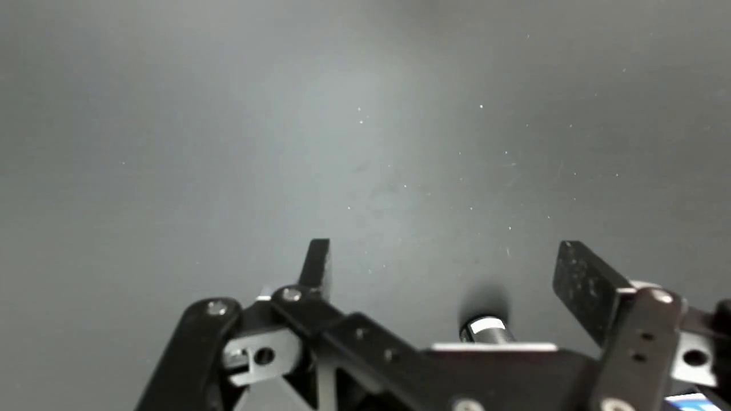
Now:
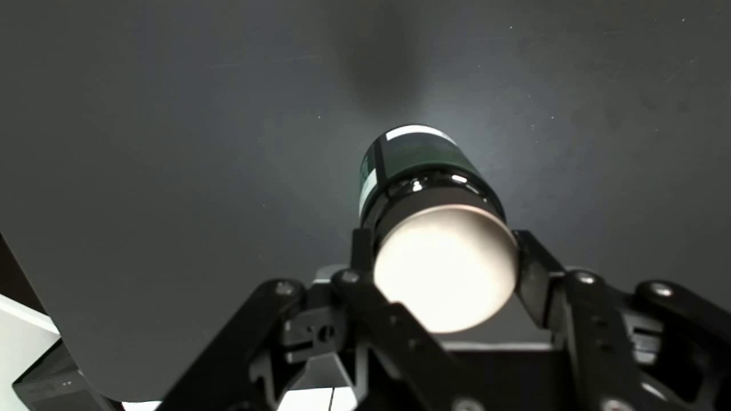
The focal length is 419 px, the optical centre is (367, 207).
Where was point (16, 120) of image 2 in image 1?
out of view
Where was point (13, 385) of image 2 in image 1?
out of view
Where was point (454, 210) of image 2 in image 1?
out of view
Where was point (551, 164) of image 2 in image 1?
[385, 295]
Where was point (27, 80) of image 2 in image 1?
out of view
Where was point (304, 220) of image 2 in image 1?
hidden
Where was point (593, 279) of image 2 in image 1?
on the gripper
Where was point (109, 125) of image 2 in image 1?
out of view
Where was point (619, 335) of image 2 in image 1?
on the gripper
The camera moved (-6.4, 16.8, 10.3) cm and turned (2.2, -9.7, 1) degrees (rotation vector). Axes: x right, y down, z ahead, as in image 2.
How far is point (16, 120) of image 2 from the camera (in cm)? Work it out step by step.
Match in image 1: out of view, so can't triangulate
Depth by eye ~ 40.5 cm
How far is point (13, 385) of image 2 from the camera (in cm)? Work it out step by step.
Match in image 1: out of view, so can't triangulate
Depth by eye ~ 103.3 cm
